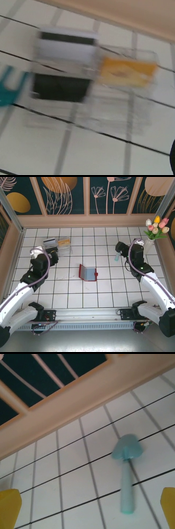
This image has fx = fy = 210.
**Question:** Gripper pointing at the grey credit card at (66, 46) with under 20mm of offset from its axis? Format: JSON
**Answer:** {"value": false}

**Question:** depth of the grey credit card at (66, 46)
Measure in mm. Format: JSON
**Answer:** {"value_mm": 311}

